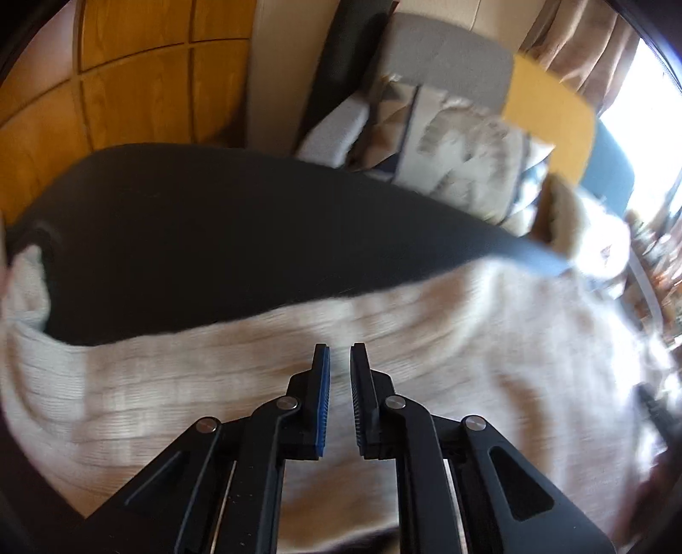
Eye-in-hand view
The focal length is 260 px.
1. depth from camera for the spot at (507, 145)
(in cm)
48.4 cm.
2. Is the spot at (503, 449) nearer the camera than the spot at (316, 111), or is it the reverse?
The spot at (503, 449).
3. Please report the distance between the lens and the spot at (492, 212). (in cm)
56.2 cm.
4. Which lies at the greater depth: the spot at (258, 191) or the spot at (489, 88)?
The spot at (489, 88).
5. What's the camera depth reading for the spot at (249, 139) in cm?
102.2 cm.
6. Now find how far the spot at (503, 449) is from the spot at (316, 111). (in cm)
90.3 cm.
